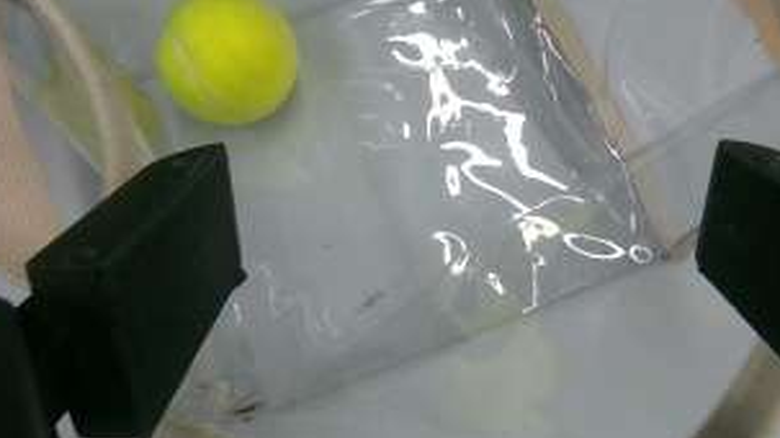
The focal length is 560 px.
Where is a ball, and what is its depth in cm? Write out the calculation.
Pixel: (227, 55)
Edges: (155, 56), (297, 56)
Apparent size = 297 - 155 = 142 px
Physical size: about 6.4 cm
Depth = focal length * physical size / apparent size = 560 * 6.4 / 142 = 25.2 cm
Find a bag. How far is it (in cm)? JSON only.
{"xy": [490, 261], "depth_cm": 28.8}
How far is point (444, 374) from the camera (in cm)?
27.5
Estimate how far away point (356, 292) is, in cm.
28.4
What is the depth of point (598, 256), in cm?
28.8
